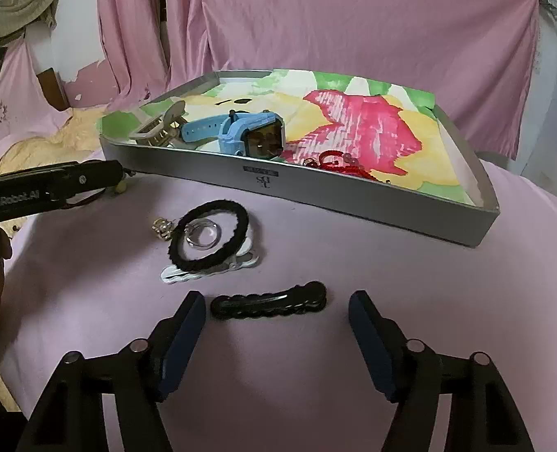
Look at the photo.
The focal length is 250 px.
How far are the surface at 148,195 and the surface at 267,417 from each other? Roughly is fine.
around 0.17 m
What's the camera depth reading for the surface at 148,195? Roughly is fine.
around 0.18 m
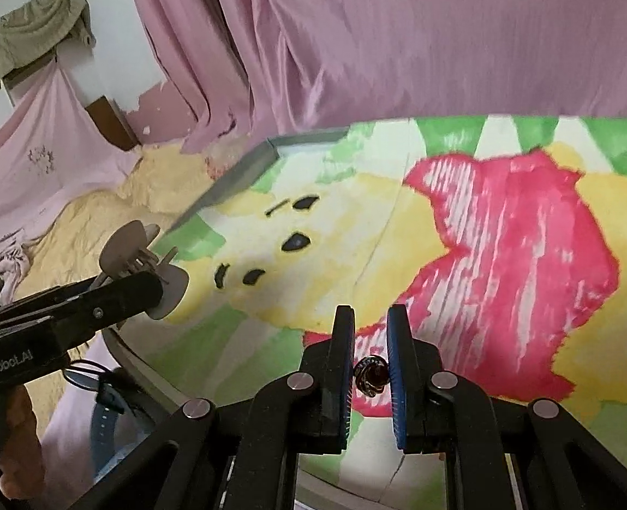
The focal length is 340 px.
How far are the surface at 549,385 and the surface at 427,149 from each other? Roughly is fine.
around 0.19 m
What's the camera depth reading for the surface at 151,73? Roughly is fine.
around 1.57 m
